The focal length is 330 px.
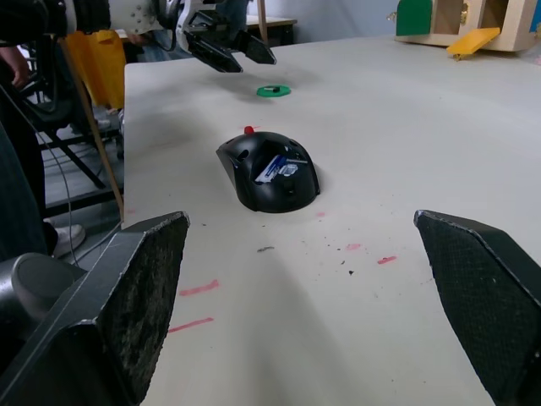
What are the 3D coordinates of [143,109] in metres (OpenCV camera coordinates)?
(-0.172, -0.125, 0.448)

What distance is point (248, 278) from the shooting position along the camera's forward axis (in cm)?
17.0

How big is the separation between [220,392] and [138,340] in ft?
0.234

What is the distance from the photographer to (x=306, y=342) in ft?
0.450

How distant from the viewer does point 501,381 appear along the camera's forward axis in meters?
0.066

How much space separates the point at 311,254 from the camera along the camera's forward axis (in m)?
0.183

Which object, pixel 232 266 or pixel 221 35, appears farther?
pixel 221 35

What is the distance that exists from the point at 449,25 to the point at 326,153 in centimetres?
59.7

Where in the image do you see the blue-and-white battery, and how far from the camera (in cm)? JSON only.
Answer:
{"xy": [270, 167], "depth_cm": 22.6}

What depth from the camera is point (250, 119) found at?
1.231ft

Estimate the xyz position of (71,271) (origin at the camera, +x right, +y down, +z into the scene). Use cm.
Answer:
(-24.0, 8.4, 39.7)

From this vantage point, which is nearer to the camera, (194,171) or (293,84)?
(194,171)

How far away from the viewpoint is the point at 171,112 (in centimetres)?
42.4

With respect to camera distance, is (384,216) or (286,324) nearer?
(286,324)

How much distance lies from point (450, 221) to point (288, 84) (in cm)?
46.2

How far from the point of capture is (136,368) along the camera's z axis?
0.213 feet

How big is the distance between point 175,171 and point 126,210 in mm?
59

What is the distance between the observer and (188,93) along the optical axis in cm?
50.0
